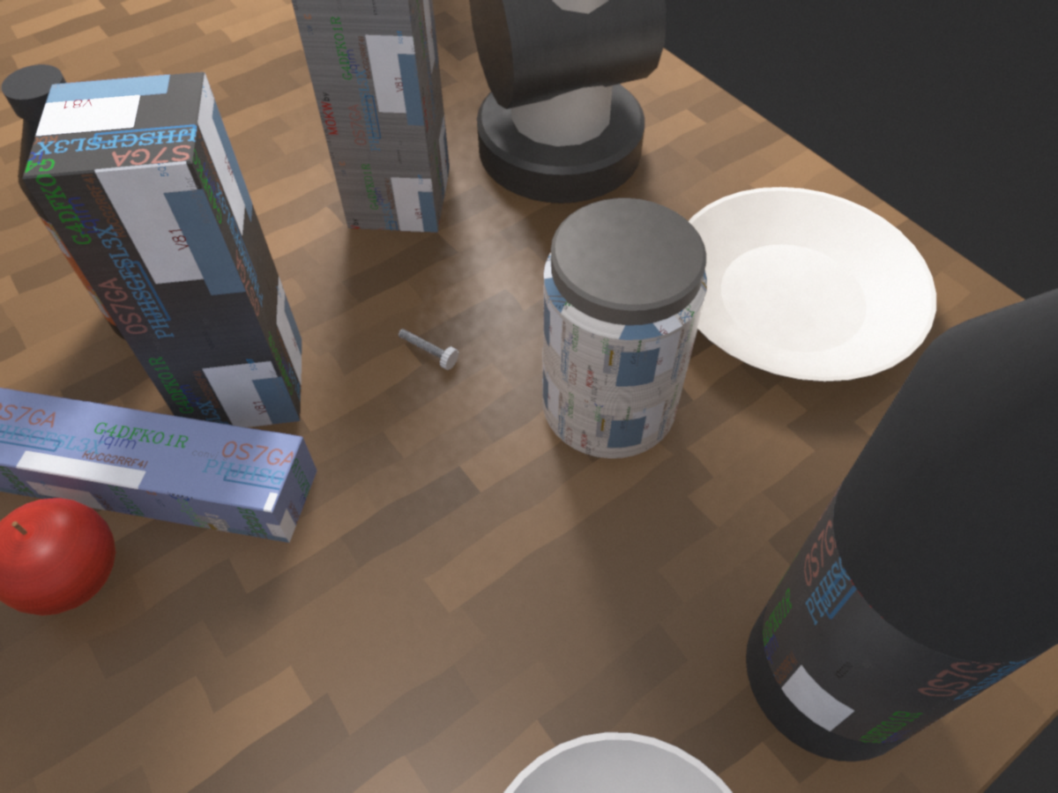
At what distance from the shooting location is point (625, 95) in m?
0.653

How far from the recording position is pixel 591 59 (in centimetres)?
55.0

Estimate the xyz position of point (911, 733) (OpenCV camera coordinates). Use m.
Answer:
(0.167, 0.147, 0.364)

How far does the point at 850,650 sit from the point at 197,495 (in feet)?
1.082

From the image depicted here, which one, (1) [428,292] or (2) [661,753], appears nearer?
(2) [661,753]

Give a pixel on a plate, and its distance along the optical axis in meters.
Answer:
(811, 285), 0.579 meters

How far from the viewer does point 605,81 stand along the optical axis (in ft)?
1.900

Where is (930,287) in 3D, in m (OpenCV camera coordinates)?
(0.265, -0.072, 0.550)

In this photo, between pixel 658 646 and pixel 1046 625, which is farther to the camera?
pixel 658 646

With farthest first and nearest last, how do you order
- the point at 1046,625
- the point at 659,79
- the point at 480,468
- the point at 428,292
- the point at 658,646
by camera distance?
1. the point at 659,79
2. the point at 428,292
3. the point at 480,468
4. the point at 658,646
5. the point at 1046,625

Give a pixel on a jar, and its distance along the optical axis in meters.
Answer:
(620, 324), 0.402 meters

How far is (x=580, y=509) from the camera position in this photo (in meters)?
0.485

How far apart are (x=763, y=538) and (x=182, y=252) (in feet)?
1.124

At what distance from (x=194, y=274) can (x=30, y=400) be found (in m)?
0.159

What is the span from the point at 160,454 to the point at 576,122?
1.182 ft

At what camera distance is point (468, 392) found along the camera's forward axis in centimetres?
53.3

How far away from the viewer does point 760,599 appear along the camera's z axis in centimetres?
45.4

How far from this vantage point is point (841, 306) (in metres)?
0.568

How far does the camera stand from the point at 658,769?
38.2cm
